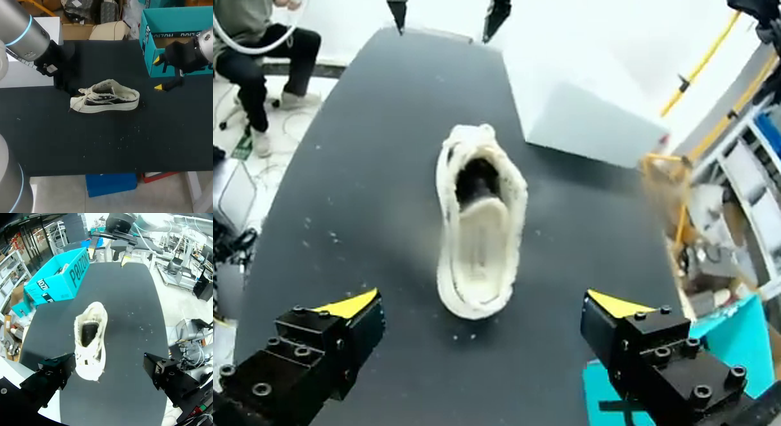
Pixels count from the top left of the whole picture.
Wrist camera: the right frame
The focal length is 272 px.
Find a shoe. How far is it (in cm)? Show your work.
Position in the image: (480, 219)
Endpoints: (442, 223), (524, 222)
Size in pixels = √((524 − 442)² + (223 − 222)²) = 82 px
Real size ≈ 8.8 cm
Depth = focal length × real size ÷ size in pixels = 272 × 8.8 ÷ 82 = 29.2 cm
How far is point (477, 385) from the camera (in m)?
0.24
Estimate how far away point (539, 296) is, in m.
0.33
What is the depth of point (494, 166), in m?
0.33
